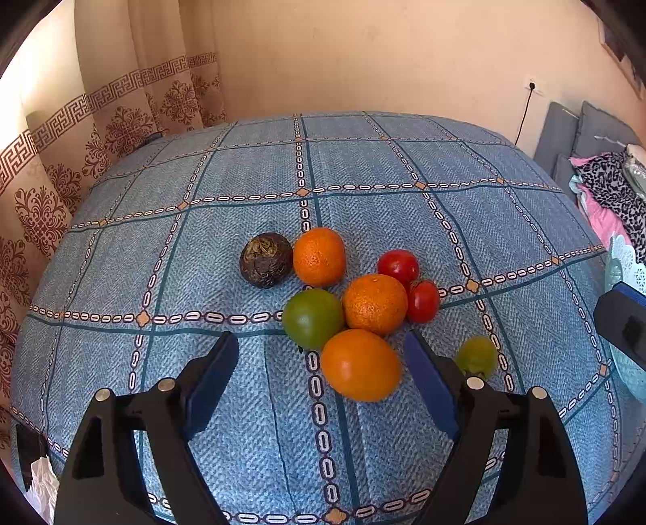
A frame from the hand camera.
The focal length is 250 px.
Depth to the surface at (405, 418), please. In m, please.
Estimated at 0.116 m.
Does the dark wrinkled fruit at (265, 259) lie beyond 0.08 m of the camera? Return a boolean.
True
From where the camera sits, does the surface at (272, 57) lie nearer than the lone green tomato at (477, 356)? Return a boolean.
False
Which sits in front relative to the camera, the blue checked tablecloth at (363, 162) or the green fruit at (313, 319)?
That would be the green fruit.
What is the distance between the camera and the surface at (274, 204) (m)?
Looks like 0.228 m.
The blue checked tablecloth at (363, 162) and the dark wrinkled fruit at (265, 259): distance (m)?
The distance is about 0.185 m.
